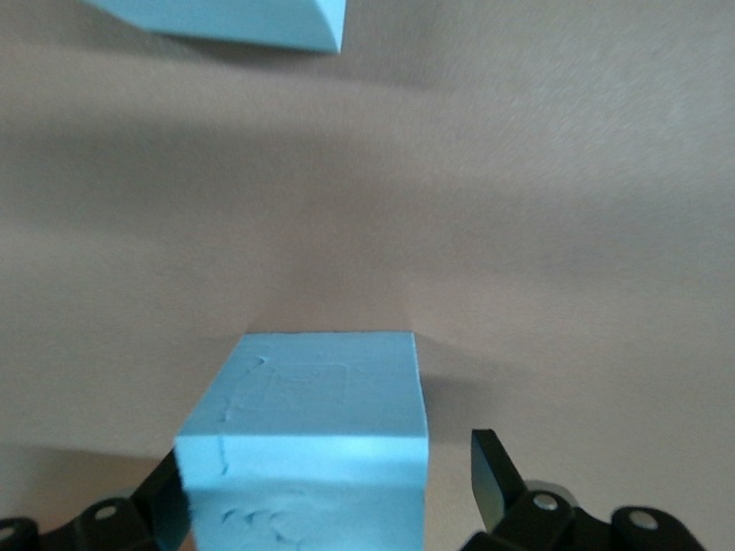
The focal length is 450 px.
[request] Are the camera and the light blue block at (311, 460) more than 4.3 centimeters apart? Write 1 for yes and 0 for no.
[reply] 1
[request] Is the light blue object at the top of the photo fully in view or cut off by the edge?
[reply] It is cut off by the top edge of the photo.
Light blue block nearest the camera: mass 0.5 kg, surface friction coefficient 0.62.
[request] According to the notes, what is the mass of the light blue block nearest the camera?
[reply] Its mass is given as 0.5 kg.
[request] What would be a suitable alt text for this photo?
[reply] Two light blue blocks on a plain greyish-beige surface, seen from close up.
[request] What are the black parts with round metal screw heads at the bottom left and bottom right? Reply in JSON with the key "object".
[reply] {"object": "gripper fingers"}
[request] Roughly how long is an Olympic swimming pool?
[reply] An Olympic swimming pool is 50 metres long.
